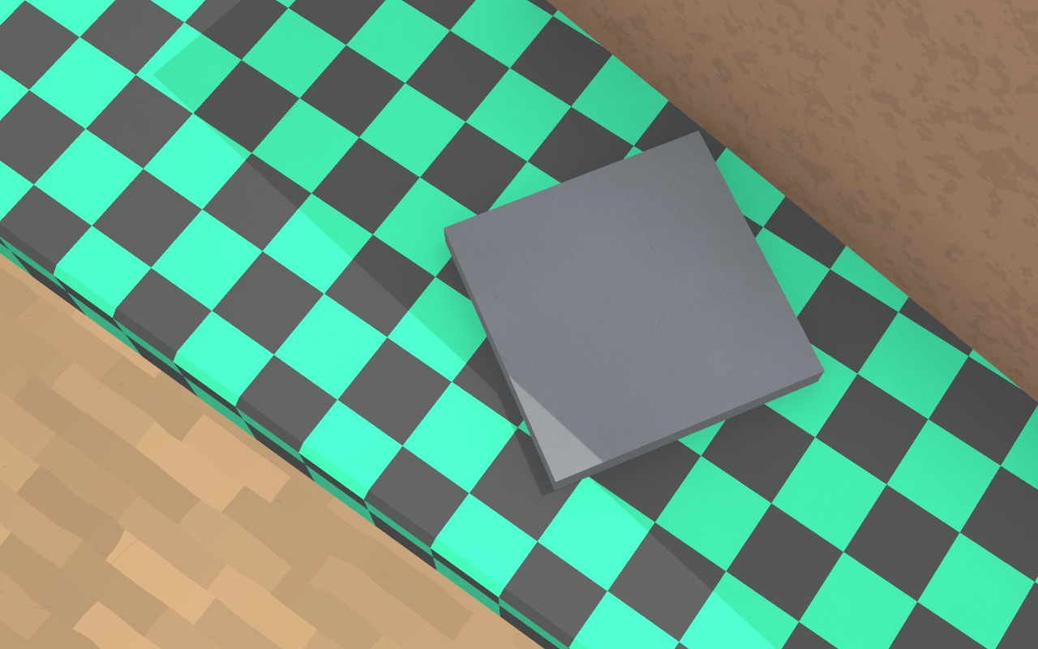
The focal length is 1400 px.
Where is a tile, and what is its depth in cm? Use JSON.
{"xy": [630, 308], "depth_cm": 30.0}
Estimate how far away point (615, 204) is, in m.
0.309
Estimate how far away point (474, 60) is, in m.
0.330
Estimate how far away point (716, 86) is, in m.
0.305
